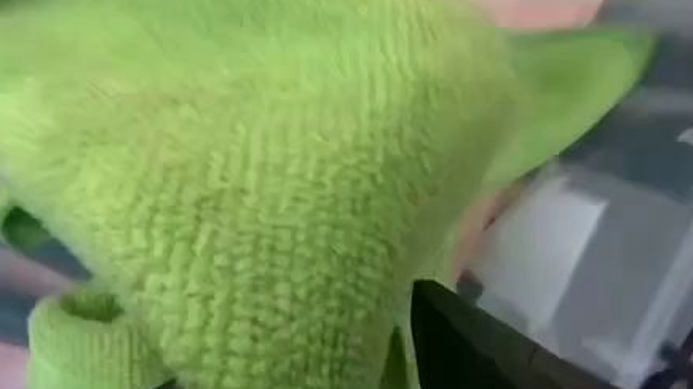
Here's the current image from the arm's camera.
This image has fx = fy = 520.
<question>Roughly how far is the point at (7, 372) from the point at (19, 287) in the actual scene? Answer in centimetres.</question>
<answer>About 5.1 cm.</answer>
<question>What is the distance between the camera and the point at (19, 287)? Answer in centimetres.</question>
<answer>About 25.6 cm.</answer>
<question>What's the z-distance of the point at (11, 284) from the camera? Answer in centimetres.</question>
<answer>About 25.5 cm.</answer>
<question>Guess how far the point at (315, 278) is from the lens. Answer in centimetres.</question>
<answer>About 7.8 cm.</answer>
<question>which one is more distant the point at (7, 372) or the point at (439, 372)</question>
<answer>The point at (7, 372).</answer>
<question>What's the depth to the point at (506, 370)? Answer in centimetres.</question>
<answer>About 6.7 cm.</answer>
